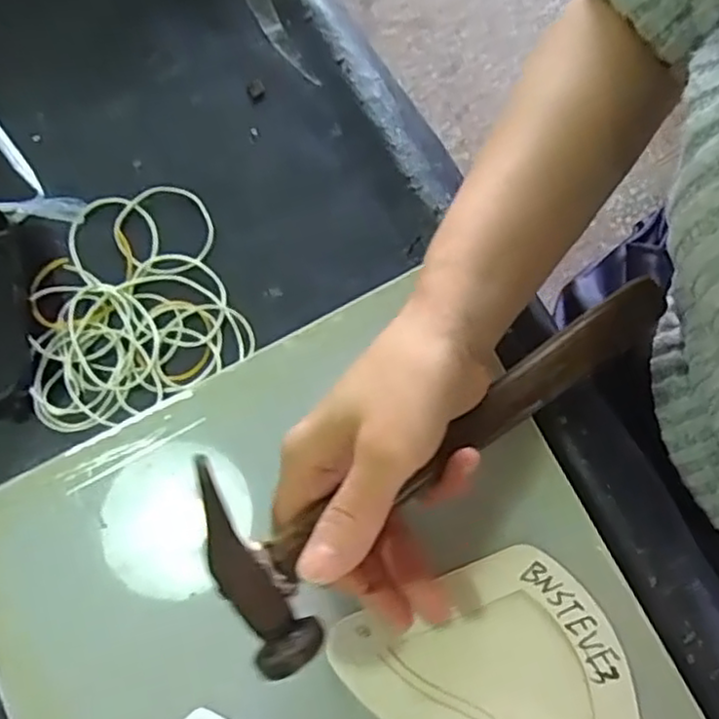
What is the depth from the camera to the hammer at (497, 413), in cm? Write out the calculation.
Edges: (200, 493), (665, 305)
Real size across the view ≈ 21.9 cm
Apparent size = sqrt((665 - 200)^2 + (493 - 305)^2) = 502 px
Focal length ≈ 690 px
Depth = focal length * real size / apparent size = 690 * 21.9 / 502 = 30.1 cm
